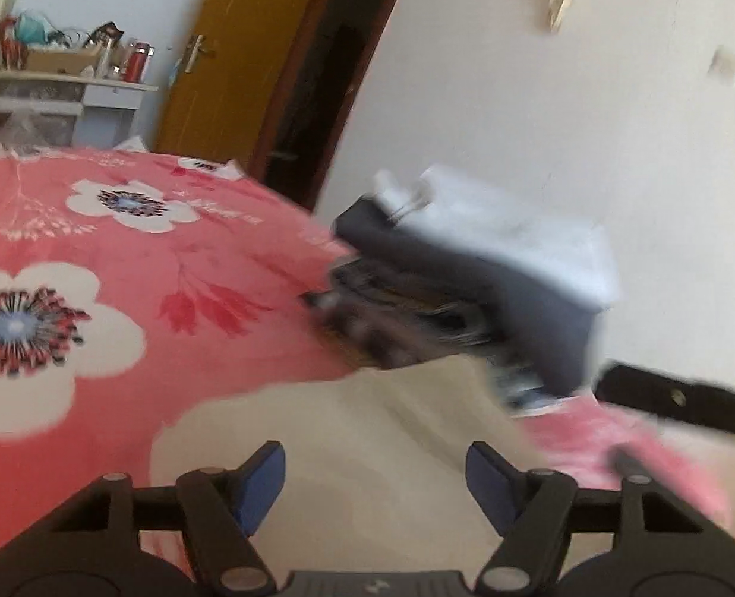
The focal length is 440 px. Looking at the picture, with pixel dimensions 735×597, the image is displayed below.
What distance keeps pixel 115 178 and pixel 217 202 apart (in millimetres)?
122

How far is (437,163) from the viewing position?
164.4 cm

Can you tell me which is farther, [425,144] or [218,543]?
[425,144]

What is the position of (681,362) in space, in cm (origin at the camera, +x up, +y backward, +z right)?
(-15.2, -99.5, 87.0)

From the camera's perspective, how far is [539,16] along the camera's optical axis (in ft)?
4.12

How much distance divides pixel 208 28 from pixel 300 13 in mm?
572

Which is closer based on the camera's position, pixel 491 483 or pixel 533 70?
pixel 491 483

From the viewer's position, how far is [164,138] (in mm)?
1829

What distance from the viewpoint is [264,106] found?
87.16 inches

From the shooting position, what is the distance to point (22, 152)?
0.40 meters

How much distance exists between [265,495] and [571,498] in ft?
0.26

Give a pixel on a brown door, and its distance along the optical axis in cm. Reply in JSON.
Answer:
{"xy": [248, 47], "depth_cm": 191.5}

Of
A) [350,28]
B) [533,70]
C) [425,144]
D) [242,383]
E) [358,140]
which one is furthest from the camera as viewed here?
[350,28]

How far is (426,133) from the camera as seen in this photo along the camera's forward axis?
5.507 ft

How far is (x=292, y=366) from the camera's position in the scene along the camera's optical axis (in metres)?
0.25

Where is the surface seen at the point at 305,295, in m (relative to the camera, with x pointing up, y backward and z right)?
(0.003, -0.331, -0.046)

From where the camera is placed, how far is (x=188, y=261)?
0.32 meters

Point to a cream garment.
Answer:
(372, 451)

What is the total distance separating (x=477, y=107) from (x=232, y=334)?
151.0cm
